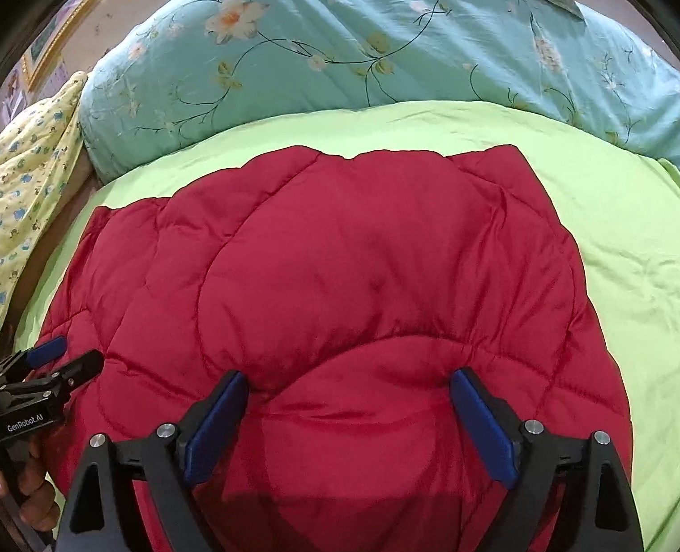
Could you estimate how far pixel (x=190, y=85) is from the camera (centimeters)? 37.1 centimeters.
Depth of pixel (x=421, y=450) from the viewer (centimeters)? 8.3 centimeters.
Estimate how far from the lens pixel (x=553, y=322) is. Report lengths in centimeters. 9.4 centimeters.
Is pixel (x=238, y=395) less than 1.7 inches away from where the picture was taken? No.
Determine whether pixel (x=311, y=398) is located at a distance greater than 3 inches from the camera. Yes.
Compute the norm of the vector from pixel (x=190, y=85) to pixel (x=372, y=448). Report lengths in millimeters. 592 millimeters.
